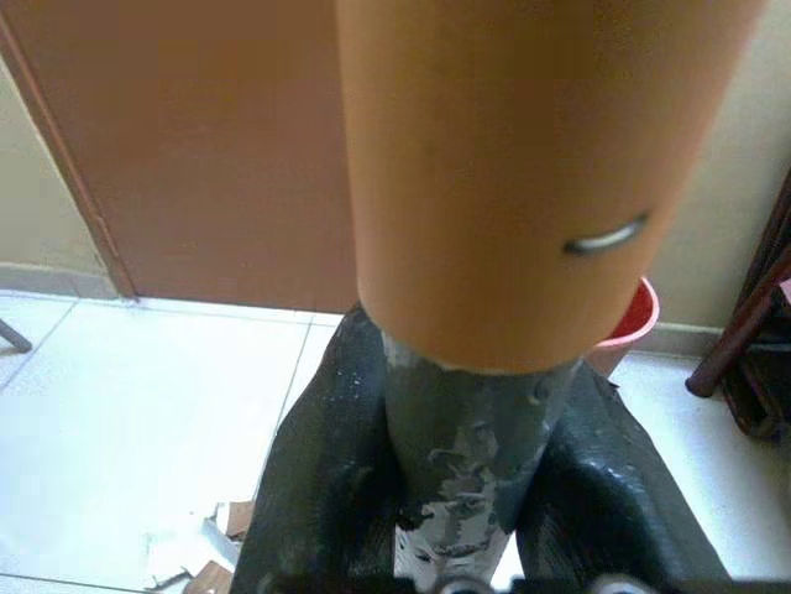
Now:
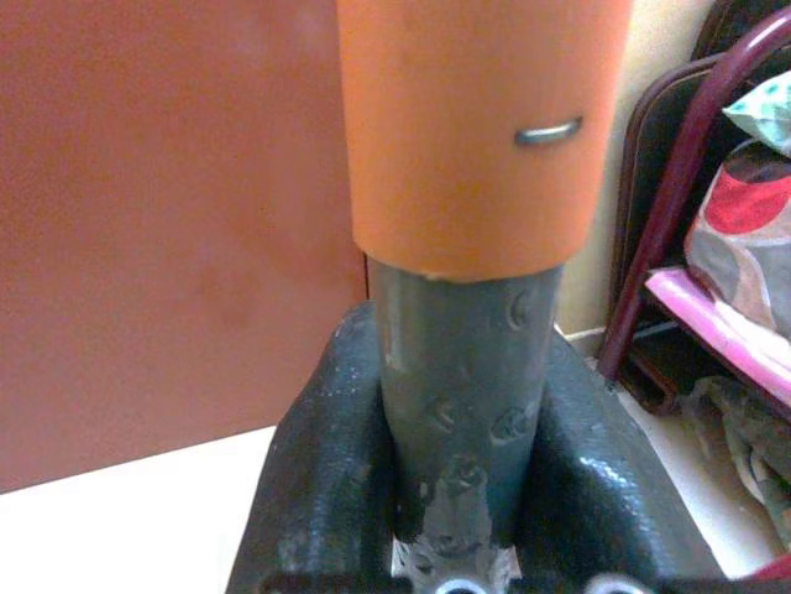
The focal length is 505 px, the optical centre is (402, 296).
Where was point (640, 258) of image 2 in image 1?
[787, 258]
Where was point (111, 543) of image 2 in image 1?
[205, 361]
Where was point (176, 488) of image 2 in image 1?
[265, 337]
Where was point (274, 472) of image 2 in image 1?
on the gripper
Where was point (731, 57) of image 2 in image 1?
out of view
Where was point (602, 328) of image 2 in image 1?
[719, 329]
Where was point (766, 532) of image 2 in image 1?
out of view
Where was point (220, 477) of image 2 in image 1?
[302, 341]
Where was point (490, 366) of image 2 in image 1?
moved
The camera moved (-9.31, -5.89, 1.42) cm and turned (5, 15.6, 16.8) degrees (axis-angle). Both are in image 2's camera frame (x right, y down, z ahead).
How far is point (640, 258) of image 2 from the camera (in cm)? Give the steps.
In image 1: (787, 258)
Lens distortion: small
Without the rotation = (787, 258) rotated by (-5, -15.6, -16.8) degrees = (586, 229)
Parallax in x = 586 - 640 = -54 px
Pixels from centre = 586 - 402 = 184 px
Depth = (focal length * move right - pixels from centre * move ahead) / parallax = (505 * (-9.31) - 184 * 1.42) / (-54) = (-4701.55 - 261.28) / (-54) = -4962.83 / (-54) = 91.9 cm
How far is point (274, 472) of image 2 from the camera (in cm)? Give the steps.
In image 1: it moves with the camera, so can't triangulate
Depth: about 6.0 cm
